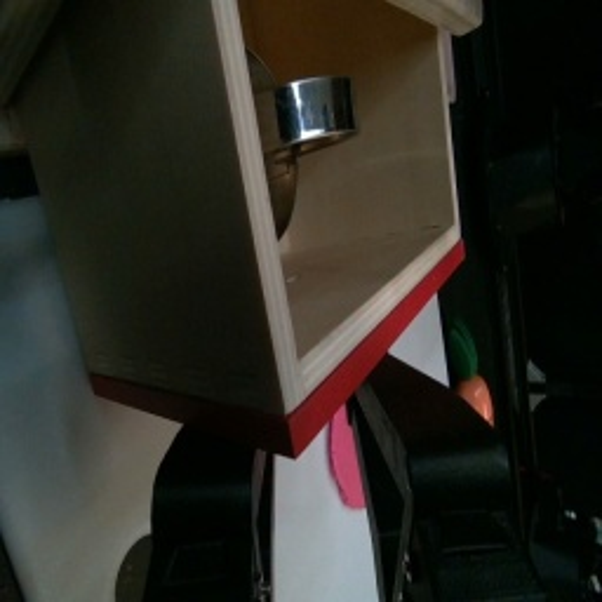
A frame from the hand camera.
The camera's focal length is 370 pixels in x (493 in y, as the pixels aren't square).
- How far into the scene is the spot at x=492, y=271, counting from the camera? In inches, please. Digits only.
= 22.0
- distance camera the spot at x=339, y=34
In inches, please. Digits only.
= 5.7
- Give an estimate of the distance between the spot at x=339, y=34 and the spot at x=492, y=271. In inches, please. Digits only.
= 19.6
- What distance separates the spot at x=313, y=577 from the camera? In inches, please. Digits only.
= 8.1
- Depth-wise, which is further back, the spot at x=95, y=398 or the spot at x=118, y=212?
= spot at x=95, y=398
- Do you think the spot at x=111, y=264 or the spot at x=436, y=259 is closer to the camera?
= spot at x=111, y=264
